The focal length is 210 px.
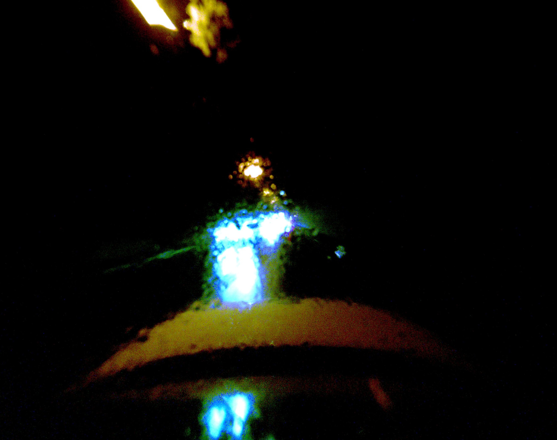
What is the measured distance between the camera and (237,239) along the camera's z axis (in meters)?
15.1

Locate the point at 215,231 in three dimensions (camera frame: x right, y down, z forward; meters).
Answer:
(-6.25, 1.16, 19.42)

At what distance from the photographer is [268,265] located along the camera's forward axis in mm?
7032

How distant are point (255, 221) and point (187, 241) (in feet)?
15.6

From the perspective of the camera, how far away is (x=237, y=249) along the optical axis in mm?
15082

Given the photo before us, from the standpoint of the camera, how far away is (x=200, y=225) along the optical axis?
54.1ft

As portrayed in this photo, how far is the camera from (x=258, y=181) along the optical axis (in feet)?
61.9

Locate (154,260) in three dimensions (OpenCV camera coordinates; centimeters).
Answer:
(-503, 163, 823)

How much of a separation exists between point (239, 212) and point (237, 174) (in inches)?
110

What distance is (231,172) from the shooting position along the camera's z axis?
585 inches

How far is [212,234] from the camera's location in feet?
62.4

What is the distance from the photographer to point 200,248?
12431mm

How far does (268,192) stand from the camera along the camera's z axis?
24700 millimetres

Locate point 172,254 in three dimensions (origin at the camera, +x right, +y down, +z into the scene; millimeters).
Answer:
(-4933, 1598, 9364)
